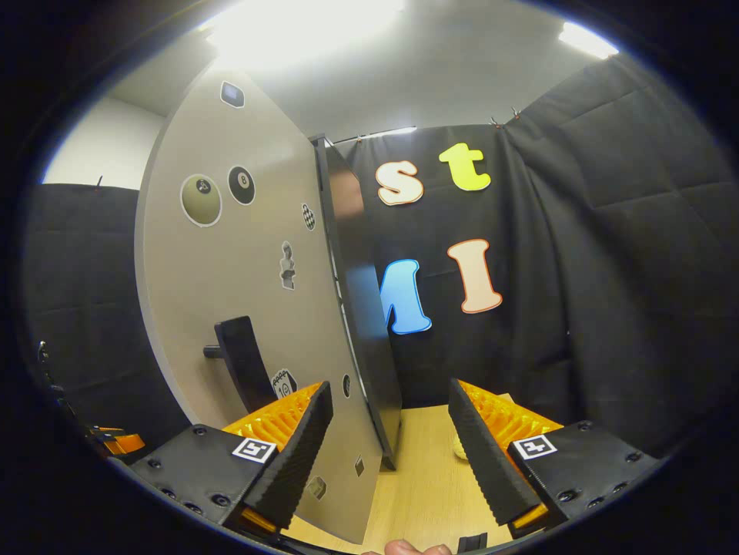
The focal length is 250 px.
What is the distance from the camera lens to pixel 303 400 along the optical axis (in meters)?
0.119

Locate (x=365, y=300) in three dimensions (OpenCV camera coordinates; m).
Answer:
(-0.009, 0.055, 0.527)

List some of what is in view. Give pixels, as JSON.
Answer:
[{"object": "dark handle", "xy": [240, 362]}]

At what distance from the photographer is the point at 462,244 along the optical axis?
35.59 inches

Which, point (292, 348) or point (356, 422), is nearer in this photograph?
point (292, 348)

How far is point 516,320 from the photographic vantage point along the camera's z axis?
81.7cm

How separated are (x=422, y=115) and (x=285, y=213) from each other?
124.8 centimetres

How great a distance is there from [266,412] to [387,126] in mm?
1401

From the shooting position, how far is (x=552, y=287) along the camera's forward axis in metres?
0.732

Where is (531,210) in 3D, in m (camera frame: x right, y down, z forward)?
(0.653, -0.320, 0.815)

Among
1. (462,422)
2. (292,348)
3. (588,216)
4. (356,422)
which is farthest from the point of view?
(588,216)

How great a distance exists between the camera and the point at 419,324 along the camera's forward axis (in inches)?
34.69

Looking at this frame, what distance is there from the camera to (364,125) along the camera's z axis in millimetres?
1103

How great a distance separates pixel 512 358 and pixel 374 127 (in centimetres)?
141.2

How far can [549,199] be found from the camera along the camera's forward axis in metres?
0.731

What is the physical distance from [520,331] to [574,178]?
701 millimetres

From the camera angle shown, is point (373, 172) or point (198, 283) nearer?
point (198, 283)

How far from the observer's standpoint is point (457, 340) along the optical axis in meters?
0.864
